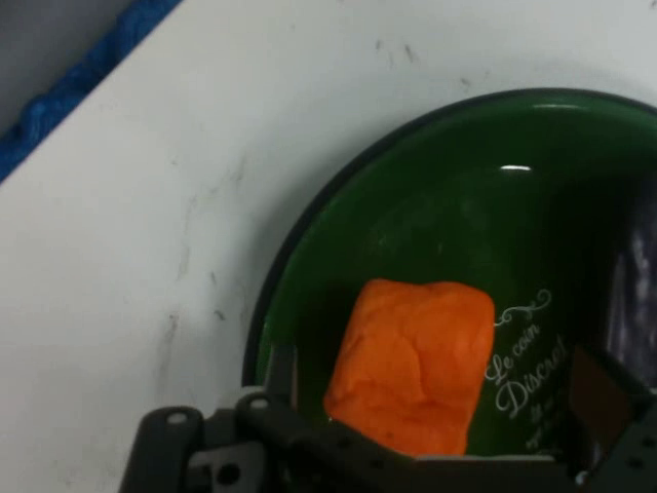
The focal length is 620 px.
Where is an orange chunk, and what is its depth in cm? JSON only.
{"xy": [416, 361], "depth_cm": 20.5}
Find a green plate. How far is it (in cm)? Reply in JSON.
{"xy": [308, 267], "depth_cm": 23.0}
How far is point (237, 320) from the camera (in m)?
0.237
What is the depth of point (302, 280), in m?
0.230
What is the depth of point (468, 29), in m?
0.246
